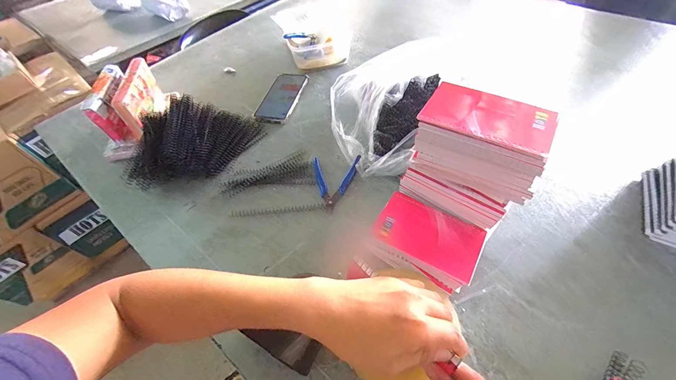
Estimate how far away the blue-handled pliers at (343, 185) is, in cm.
50.9
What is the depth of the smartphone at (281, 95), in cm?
67.4
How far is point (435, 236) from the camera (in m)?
0.367
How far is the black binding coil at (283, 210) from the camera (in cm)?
49.0
